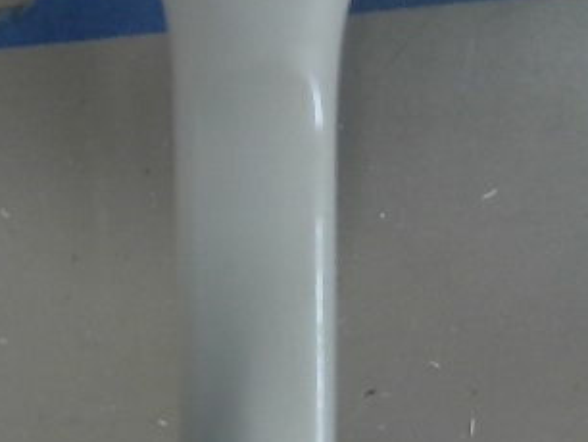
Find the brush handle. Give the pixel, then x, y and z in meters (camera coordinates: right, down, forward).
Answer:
(264,214), at (-0.004, -0.001, 0.119)

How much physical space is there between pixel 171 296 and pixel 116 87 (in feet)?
0.176

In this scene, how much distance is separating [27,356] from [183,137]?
0.096 metres

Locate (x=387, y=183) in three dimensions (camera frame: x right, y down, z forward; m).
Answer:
(0.022, -0.009, 0.217)

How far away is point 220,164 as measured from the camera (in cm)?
11.8

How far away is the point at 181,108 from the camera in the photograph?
0.121 m

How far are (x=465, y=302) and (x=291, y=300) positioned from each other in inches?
5.19

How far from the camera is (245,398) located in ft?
0.408

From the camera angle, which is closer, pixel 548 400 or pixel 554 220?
pixel 554 220

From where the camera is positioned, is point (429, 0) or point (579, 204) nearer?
point (429, 0)

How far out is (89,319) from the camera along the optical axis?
19.9cm

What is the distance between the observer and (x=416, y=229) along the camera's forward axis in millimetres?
227

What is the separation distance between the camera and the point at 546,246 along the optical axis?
24.8 centimetres

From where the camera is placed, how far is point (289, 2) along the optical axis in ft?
0.372

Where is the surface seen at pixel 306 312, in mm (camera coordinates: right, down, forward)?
(2, 12, 123)

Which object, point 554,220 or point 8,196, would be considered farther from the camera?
point 554,220

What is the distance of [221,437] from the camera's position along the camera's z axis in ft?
0.413
